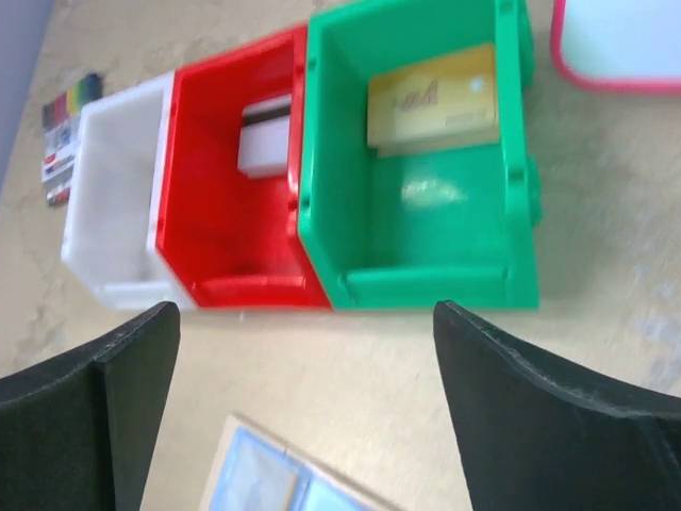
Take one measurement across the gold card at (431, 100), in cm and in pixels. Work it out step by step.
Actual size ≈ 6.1 cm
Edge pixels: (426, 61), (438, 149)
Size in pixels = √((438 − 426)² + (149 − 61)²) = 89 px
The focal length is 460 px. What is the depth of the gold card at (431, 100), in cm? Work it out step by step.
Distance = focal length × actual size ÷ size in pixels = 460 × 6.1 ÷ 89 = 31.5 cm
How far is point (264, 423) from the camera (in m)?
0.351
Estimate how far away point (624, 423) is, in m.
0.059
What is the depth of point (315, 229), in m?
0.263
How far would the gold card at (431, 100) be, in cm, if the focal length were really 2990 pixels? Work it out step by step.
Distance = focal length × actual size ÷ size in pixels = 2990 × 6.1 ÷ 89 = 204.9 cm
